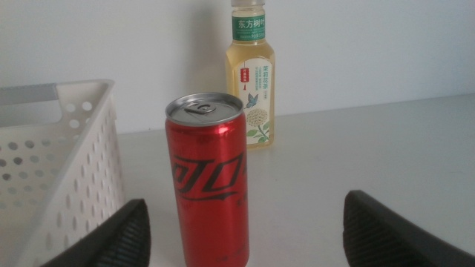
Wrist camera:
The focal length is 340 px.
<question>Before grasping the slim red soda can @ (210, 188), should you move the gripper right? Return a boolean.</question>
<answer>False</answer>
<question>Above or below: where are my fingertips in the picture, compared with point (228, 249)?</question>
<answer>Above</answer>
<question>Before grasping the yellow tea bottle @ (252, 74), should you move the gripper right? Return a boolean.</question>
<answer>True</answer>
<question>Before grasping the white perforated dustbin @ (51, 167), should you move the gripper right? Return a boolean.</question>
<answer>False</answer>
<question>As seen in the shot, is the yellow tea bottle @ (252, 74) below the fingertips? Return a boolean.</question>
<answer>False</answer>
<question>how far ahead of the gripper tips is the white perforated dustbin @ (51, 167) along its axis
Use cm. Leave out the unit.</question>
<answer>21.5</answer>
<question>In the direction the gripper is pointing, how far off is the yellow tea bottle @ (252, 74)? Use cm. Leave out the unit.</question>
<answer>31.8</answer>
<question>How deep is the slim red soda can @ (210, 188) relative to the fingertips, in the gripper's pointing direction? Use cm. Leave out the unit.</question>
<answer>10.4</answer>
